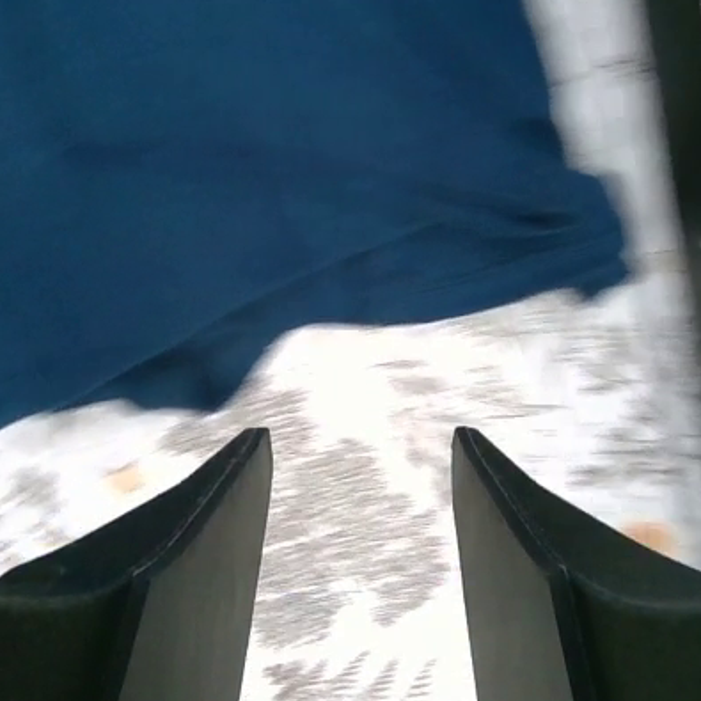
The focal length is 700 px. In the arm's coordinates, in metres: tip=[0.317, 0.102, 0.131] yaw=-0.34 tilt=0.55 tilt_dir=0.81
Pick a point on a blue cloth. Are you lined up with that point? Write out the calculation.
Blue cloth: pixel (171, 144)
Going straight down, the gripper lands at: (290, 297)
Error right in the image ≈ -0.035 m
Error up in the image ≈ 0.053 m
Image right, in the arm's axes = (cos(yaw), sin(yaw)) = (cos(-0.34), sin(-0.34)) = (0.943, -0.333)
Image up, in the arm's axes = (-sin(yaw), cos(yaw)) = (0.333, 0.943)
Move = error right × image right + error up × image up = -0.035 × (0.943, -0.333) + 0.053 × (0.333, 0.943) = (-0.015, 0.062) m
Target = tip + move = (0.317, 0.102) + (-0.015, 0.062) = (0.302, 0.164) m
Distance to move = √((-0.015)² + 0.062²) = 0.064 m
Lined up (within 0.02 m)? 0.064 ≥ 0.02, so no
